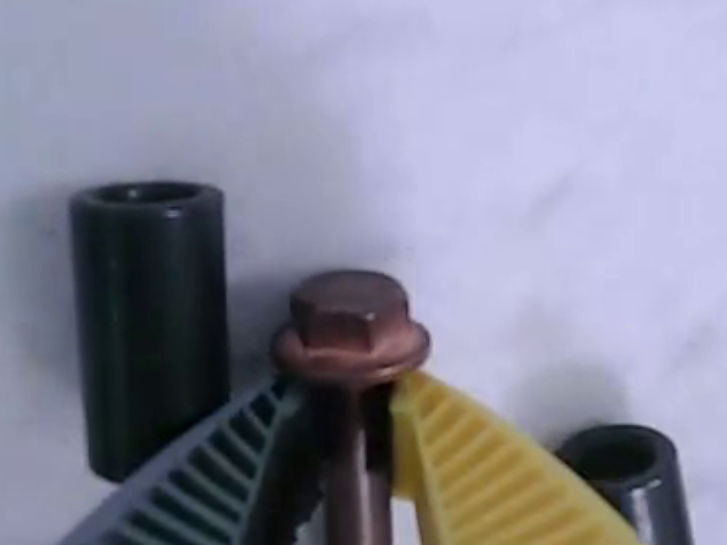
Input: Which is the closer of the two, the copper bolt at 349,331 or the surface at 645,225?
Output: Looks like the copper bolt at 349,331.
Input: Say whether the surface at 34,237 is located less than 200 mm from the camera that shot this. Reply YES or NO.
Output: YES
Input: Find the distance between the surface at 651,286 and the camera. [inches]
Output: Around 5.4 in.
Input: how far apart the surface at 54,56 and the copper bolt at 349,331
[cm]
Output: 5.3 cm
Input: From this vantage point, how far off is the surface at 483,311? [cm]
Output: Approximately 13.4 cm.
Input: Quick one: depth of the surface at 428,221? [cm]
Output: About 13.0 cm from the camera.
